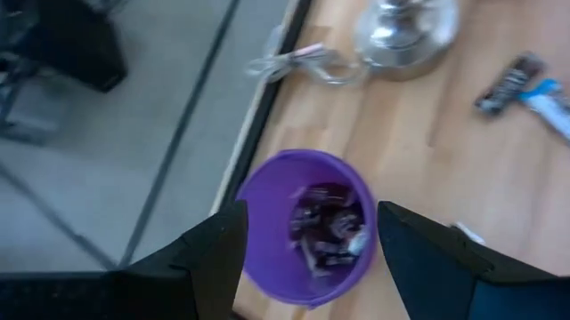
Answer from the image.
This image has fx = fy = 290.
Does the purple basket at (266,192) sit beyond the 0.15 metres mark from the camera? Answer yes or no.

yes

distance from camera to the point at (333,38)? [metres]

0.444 metres

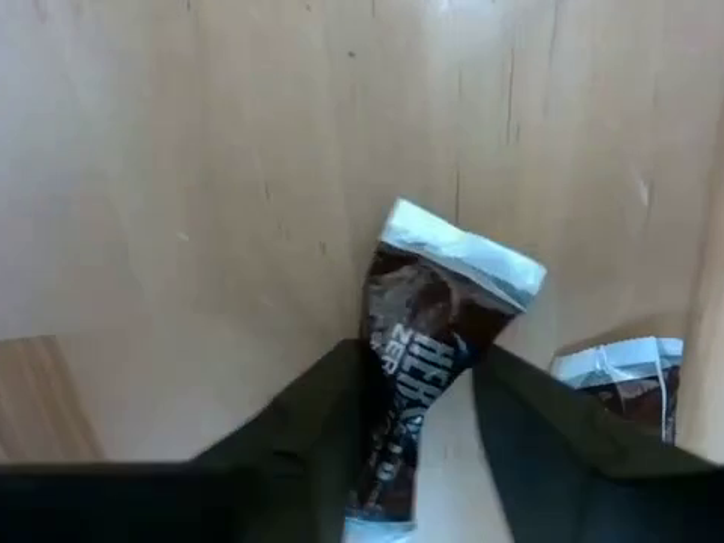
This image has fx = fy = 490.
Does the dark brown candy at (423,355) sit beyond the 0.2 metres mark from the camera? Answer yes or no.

no

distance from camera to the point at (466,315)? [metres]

0.090 metres

